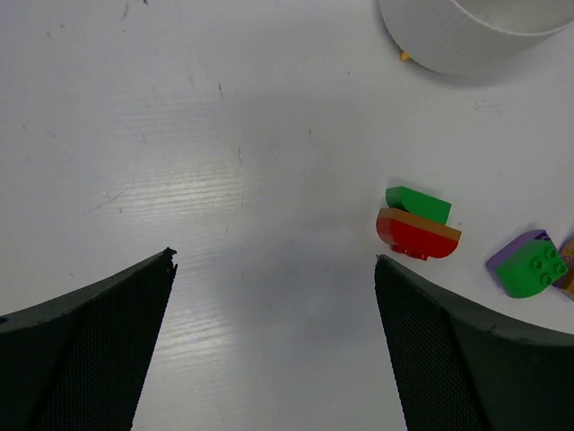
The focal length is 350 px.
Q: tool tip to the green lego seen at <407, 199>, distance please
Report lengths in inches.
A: roughly 7.1 in
